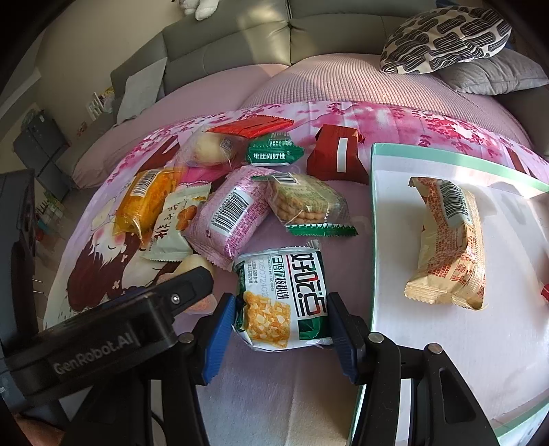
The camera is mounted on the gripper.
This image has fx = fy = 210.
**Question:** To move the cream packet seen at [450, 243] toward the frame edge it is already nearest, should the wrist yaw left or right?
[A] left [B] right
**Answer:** A

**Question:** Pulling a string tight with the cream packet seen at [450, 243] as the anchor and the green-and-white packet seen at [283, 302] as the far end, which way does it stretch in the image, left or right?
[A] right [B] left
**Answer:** B

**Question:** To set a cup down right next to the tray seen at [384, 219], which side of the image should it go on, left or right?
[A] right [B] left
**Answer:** A

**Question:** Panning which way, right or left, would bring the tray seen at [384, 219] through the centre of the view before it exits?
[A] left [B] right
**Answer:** B

